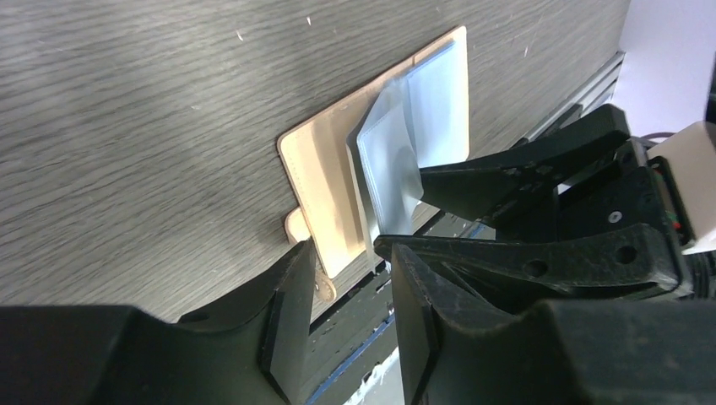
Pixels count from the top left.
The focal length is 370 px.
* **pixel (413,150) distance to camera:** 22.1 cm
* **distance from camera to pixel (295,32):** 15.6 cm
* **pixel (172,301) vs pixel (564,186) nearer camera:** pixel (172,301)
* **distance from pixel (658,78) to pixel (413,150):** 62.3 cm
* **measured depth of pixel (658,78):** 59.8 cm
